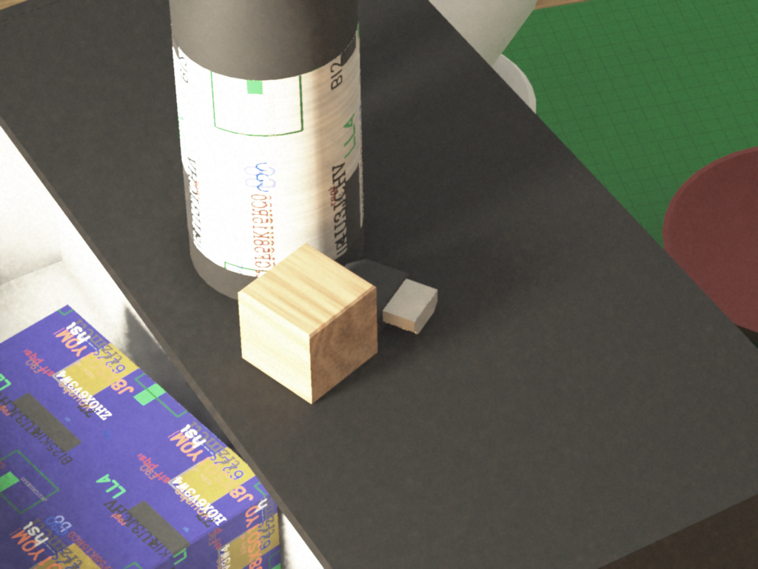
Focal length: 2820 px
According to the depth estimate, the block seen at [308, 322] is 39.9 in from the camera.
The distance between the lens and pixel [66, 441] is 44.5 in.
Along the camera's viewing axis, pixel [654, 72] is 62.9 in out.
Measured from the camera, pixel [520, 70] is 61.1 in away.
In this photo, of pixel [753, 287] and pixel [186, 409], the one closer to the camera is pixel [186, 409].
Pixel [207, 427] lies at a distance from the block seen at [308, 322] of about 6.8 in.
